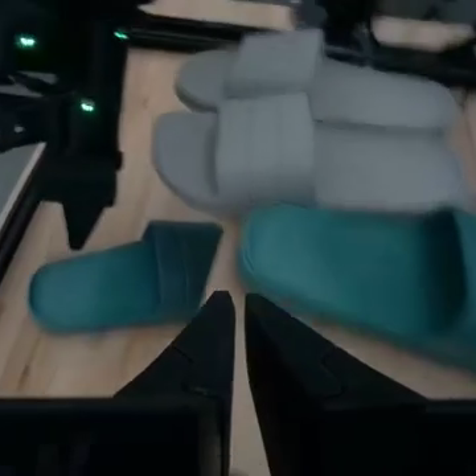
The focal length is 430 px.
- Is the grey slide seen at column 279, row 65 at a distance of at most 60 centimeters from the gripper's fingertips, in a straight line?
- Yes
- Looking through the camera, how would the teal slide seen at column 429, row 279 have to move, left/right, up/down and forward/back, to end up at the grey slide seen at column 279, row 65? Round it.
- 9 centimeters left, 18 centimeters up and 8 centimeters forward
